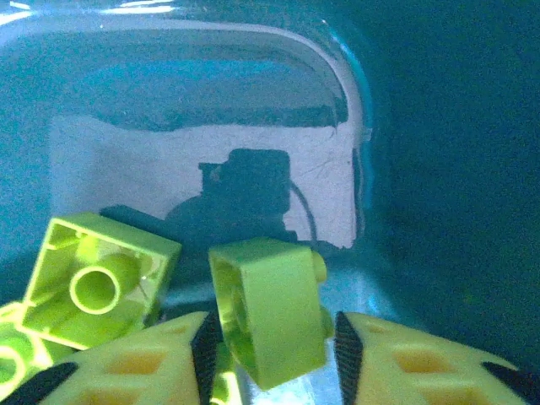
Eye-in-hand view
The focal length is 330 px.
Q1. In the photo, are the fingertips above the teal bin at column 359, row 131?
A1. no

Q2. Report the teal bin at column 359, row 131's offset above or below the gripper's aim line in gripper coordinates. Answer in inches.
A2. up by 1.8 inches

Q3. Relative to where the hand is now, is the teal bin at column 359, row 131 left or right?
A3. right

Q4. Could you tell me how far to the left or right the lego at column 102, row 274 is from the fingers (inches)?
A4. left by 2.0 inches

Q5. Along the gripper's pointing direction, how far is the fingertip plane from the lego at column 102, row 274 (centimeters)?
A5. 0.8 centimeters

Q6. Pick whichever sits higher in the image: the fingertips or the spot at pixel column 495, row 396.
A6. the fingertips

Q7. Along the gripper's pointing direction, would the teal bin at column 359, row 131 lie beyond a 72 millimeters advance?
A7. no

